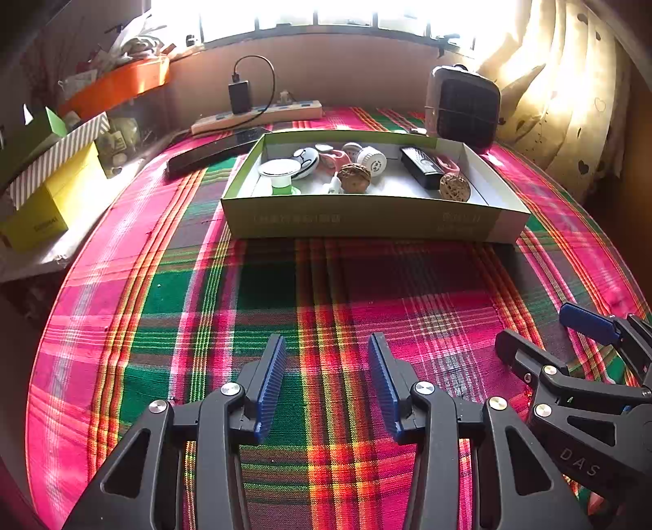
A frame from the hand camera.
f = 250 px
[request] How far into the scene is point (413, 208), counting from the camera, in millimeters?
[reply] Close to 158 millimeters.
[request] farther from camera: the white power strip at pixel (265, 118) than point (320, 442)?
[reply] Yep.
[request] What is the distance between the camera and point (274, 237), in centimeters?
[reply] Roughly 17.6 centimeters.
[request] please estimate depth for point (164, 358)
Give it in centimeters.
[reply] 12.1 centimeters.
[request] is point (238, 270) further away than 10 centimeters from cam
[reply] Yep.
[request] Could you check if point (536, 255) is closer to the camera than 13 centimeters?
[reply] Nope.
